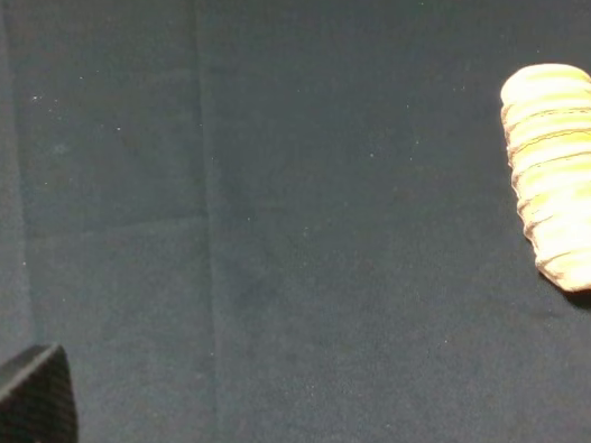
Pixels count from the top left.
The camera is separated from the spot at <525, 398> by 34.6 centimeters.
The spot at <283, 271> has a depth from the camera of 38.4 centimeters.
From the lens, the spot at <377, 303> is about 37.3 centimeters away.
The distance from the camera to the spot at <358, 140> is 42.7 centimeters.
The spot at <487, 232> sits 39.2 centimeters from the camera.
Looking at the spot at <160, 84> and the spot at <391, 330>, the one further back is the spot at <160, 84>.
The spot at <487, 232> lies at a distance from the spot at <525, 398> of about 9.5 centimeters.
